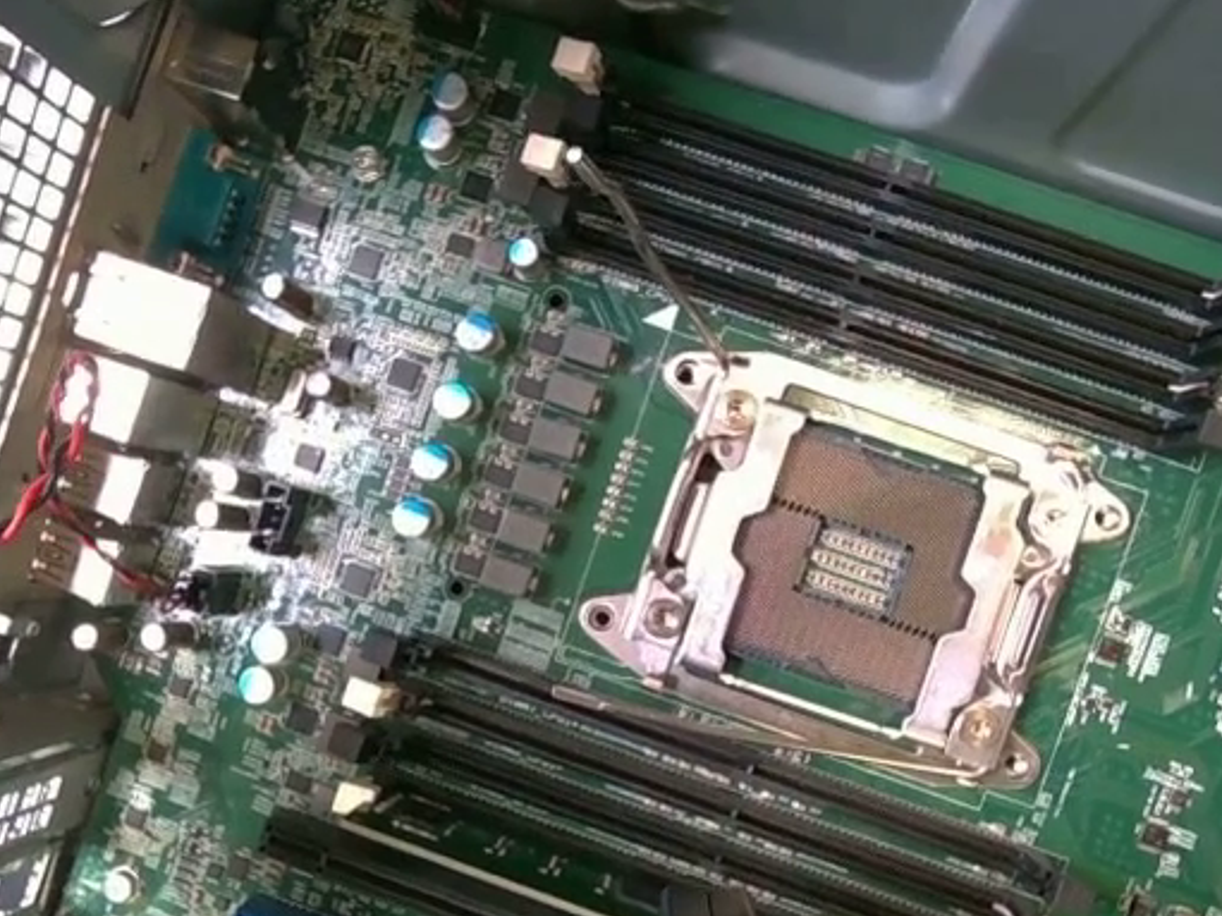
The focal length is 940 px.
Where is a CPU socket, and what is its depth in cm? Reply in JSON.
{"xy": [859, 568], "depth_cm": 20.2}
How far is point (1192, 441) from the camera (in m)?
0.183
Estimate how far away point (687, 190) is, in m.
0.201
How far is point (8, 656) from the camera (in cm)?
18.8
